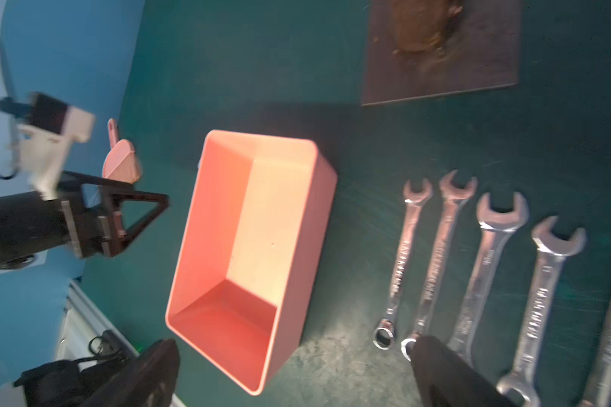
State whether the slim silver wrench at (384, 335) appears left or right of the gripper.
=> Right.
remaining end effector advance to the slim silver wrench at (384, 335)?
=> About 4.9 in, forward only.
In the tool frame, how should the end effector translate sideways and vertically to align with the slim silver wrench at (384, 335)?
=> The gripper should go 3.7 in right and 5.1 in down.
